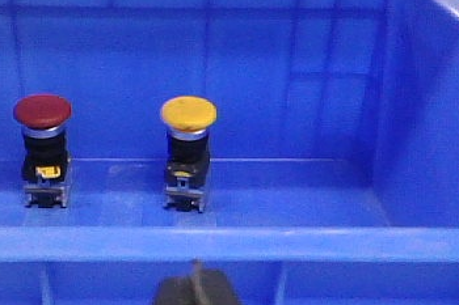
(1) would the yellow button at (189, 113) be more than 8 centimeters across
Solution: No.
(2) How far from the camera would you say the yellow button at (189, 113) is?
Solution: I'd estimate 40.8 centimeters.
(3) Range to the red button at (42, 110)?
Solution: About 40.9 centimeters.
